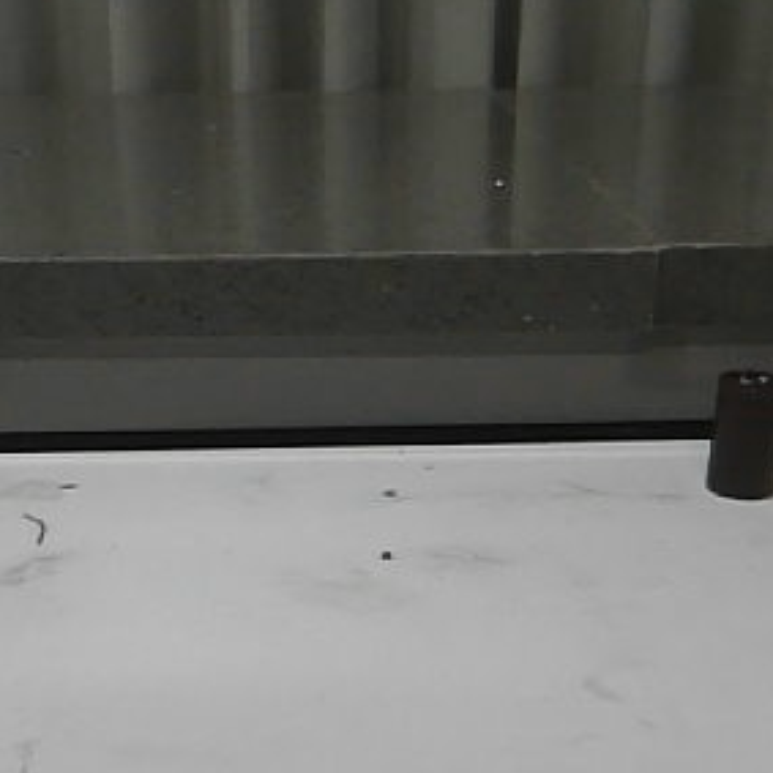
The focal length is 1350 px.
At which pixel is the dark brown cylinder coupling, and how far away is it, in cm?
(752, 405), 57.4 cm
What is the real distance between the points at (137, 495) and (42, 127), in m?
0.767
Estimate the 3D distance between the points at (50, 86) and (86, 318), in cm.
74.1
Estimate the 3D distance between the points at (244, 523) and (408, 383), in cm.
12.9
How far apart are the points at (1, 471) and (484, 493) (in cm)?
22.7
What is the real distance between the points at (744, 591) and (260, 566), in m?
0.189
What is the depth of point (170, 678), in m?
0.465
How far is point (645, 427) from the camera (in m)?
0.663
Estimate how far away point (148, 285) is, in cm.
62.0
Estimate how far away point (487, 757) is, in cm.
41.6
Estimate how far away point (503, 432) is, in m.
0.664
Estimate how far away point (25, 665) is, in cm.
47.2
